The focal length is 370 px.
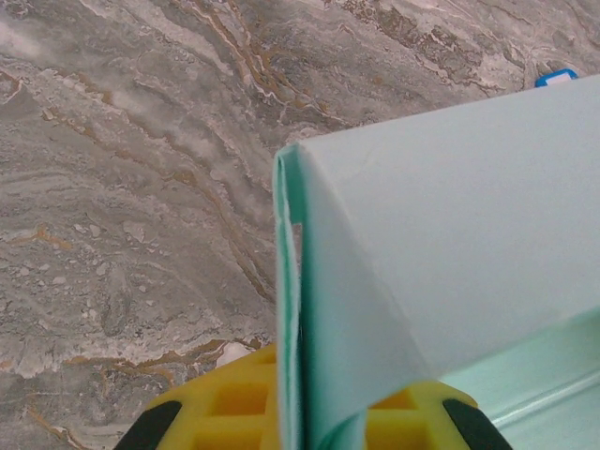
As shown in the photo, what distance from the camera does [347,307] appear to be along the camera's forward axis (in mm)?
75

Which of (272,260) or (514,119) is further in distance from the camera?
(272,260)

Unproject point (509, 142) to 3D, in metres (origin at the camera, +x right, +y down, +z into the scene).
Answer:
(0.053, -0.022, 0.095)

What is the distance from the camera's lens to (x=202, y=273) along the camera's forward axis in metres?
0.171

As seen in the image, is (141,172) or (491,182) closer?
(491,182)

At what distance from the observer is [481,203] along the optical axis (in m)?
0.082

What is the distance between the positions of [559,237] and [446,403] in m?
0.044

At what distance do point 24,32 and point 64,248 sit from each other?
100 millimetres

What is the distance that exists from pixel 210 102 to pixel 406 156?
132 mm

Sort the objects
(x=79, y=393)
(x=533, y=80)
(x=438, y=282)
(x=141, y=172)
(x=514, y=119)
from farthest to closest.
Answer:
1. (x=533, y=80)
2. (x=141, y=172)
3. (x=79, y=393)
4. (x=514, y=119)
5. (x=438, y=282)

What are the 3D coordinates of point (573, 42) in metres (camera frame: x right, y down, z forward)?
(0.257, -0.175, 0.348)

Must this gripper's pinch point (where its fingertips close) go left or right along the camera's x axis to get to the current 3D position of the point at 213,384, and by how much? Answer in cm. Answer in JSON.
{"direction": "left", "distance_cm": 1.8}

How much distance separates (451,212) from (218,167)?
0.131 m

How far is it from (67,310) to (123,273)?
0.97 inches

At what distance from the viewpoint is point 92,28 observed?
0.175 metres

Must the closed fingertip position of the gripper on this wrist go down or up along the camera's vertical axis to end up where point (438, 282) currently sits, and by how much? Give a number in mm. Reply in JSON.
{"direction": "up", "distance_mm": 24}

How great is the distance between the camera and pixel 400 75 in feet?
0.815

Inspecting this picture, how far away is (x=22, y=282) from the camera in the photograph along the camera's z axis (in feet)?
0.471

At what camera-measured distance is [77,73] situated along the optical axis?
0.168 meters

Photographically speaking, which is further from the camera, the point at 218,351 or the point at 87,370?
the point at 218,351

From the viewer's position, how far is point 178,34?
0.192 m

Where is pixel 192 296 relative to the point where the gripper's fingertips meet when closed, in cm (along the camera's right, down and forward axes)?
(-5.2, -0.3, 7.5)

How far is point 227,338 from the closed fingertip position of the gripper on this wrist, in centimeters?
8.7

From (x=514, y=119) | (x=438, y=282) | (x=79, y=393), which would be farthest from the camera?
(x=79, y=393)

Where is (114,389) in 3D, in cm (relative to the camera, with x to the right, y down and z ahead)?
(-7.7, 6.7, 14.8)

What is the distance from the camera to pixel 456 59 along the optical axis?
27.5 cm
